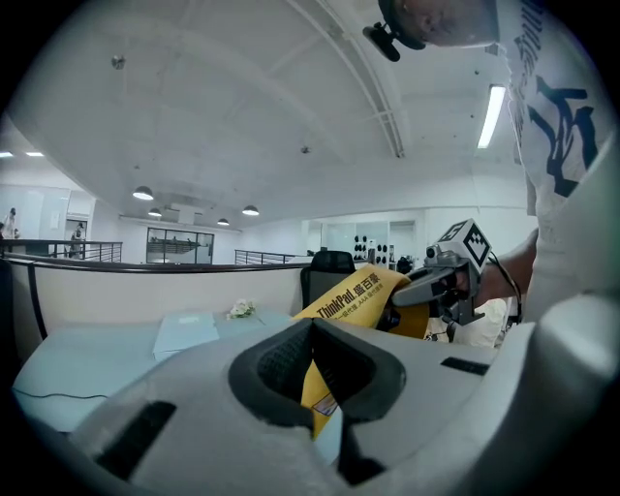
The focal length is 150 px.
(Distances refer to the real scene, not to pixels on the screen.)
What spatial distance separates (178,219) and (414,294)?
695.7cm

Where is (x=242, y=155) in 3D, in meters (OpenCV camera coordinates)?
(-1.707, -2.342, 3.246)

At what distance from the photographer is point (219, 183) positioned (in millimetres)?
4434

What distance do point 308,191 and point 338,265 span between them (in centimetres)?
353.2

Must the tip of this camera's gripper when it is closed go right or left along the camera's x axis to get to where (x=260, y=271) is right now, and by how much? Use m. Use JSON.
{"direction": "left", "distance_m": 0.331}

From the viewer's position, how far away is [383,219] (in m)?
4.502

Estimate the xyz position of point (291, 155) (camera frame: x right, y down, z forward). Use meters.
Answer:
(-0.449, -2.319, 3.387)

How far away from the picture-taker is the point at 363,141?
2.722 meters

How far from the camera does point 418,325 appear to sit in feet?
0.603

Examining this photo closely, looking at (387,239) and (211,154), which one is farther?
(387,239)

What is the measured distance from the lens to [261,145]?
2.967 metres

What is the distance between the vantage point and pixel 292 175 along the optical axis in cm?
446.7

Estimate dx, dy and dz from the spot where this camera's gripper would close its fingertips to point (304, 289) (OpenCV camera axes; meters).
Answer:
(-0.041, 0.308, 1.070)

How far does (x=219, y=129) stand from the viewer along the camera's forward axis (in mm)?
2295

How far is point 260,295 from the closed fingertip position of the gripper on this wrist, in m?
0.931

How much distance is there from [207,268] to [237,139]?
11.159ft

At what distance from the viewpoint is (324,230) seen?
209.90 inches

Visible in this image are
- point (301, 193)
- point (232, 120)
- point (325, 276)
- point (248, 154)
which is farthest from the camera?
point (301, 193)

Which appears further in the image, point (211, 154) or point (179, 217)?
point (179, 217)

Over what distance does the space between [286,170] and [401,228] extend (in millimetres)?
4277

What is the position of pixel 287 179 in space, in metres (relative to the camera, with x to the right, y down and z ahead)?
(-0.720, -2.227, 4.645)

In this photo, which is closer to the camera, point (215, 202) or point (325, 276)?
point (325, 276)

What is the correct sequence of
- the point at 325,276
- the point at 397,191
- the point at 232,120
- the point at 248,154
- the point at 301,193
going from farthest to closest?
1. the point at 301,193
2. the point at 248,154
3. the point at 397,191
4. the point at 232,120
5. the point at 325,276

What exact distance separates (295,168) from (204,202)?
406.9cm

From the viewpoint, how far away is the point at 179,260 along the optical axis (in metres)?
5.036

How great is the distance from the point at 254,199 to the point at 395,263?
584.2 centimetres

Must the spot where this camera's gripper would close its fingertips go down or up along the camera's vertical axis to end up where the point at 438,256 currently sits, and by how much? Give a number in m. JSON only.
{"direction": "up", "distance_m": 0.035}
